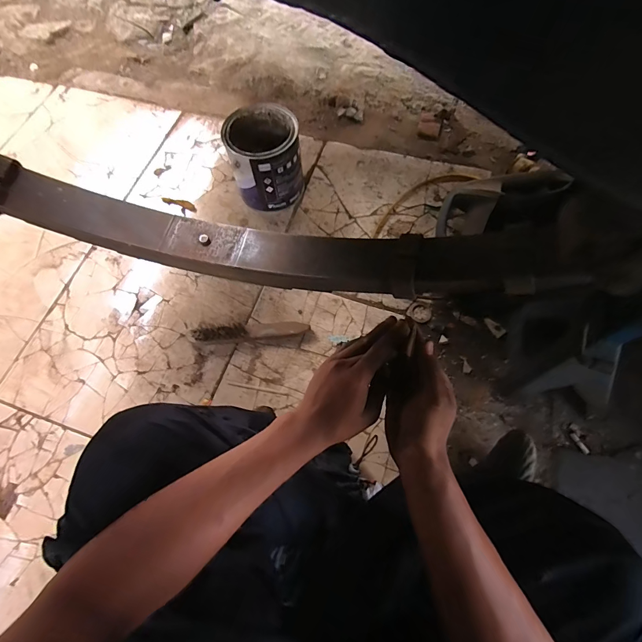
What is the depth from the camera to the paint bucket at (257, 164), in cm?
75.4
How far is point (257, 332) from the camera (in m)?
0.666
